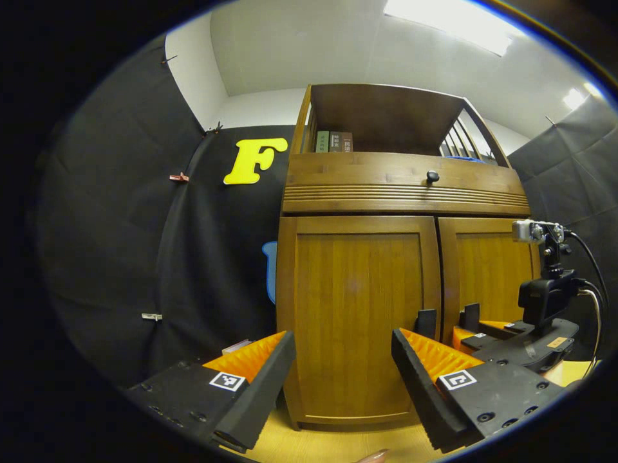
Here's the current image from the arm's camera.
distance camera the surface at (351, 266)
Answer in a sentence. The surface at (351, 266) lies at roughly 32.5 centimetres from the camera.
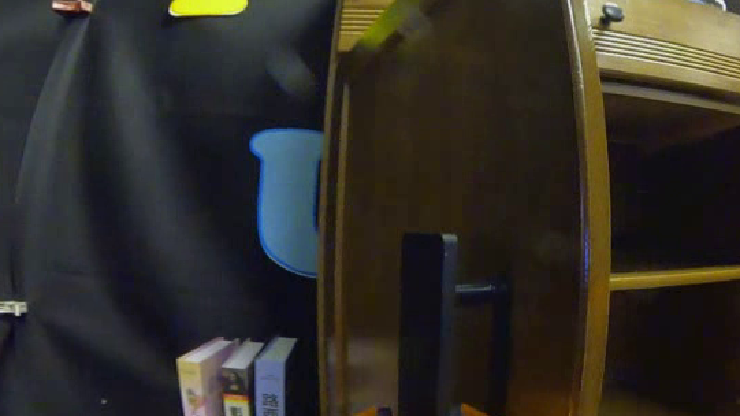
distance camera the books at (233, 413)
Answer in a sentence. The books at (233, 413) lies at roughly 47.8 centimetres from the camera.
